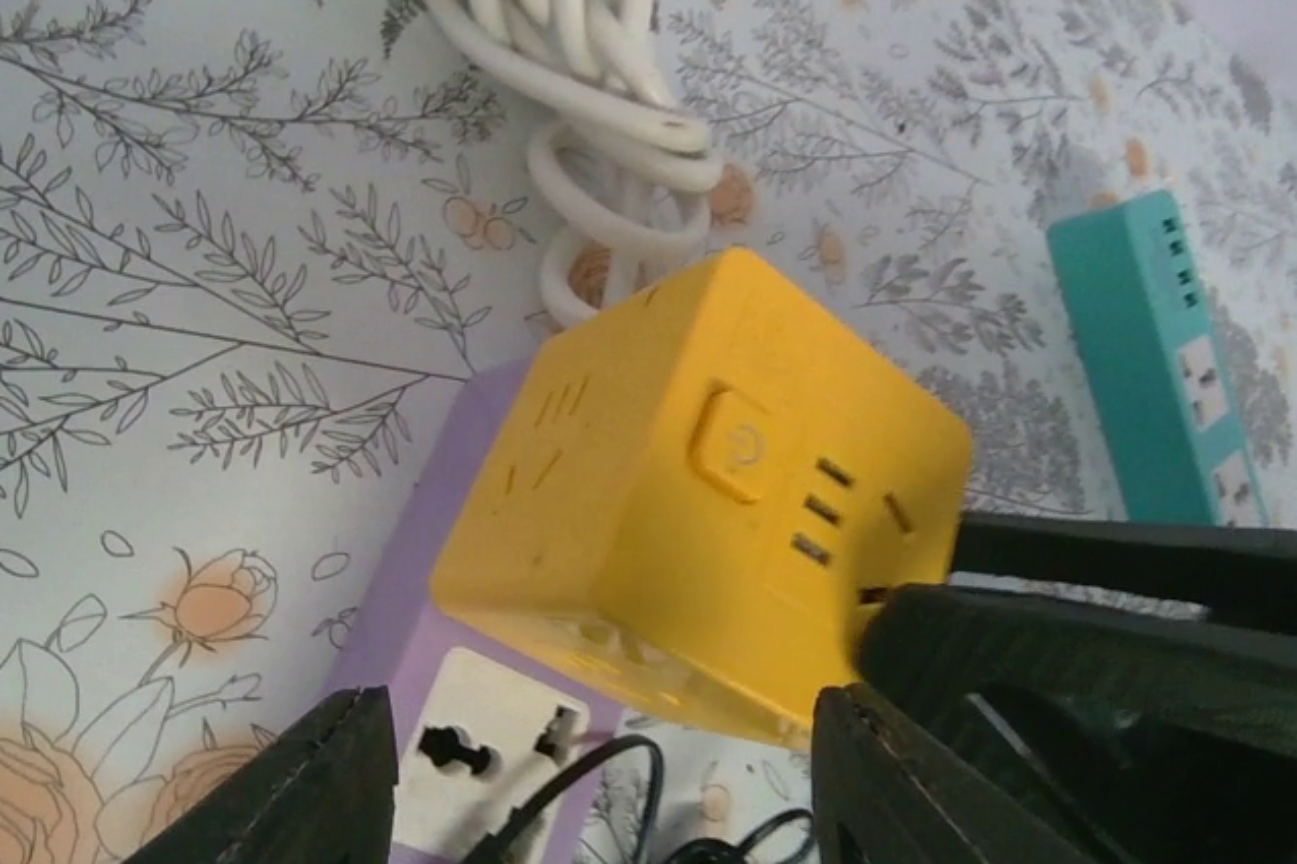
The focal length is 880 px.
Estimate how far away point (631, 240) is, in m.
0.200
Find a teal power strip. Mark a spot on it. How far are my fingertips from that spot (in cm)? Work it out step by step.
Where the fingertips would meet: at (602, 736), depth ≈ 9.5 cm
Teal power strip: at (1143, 368), depth ≈ 34.0 cm
Ahead = object depth − fingertip depth = 34.0 − 9.5 = 24.5 cm
Right of the fingertips ≈ 21.6 cm
Down from the fingertips ≈ -5.4 cm
Distance = √(ahead² + right² + down²) = √(24.5² + 21.6² + (-5.4)²) = 33.1 cm
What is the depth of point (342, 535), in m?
0.181
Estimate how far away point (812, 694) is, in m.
0.121
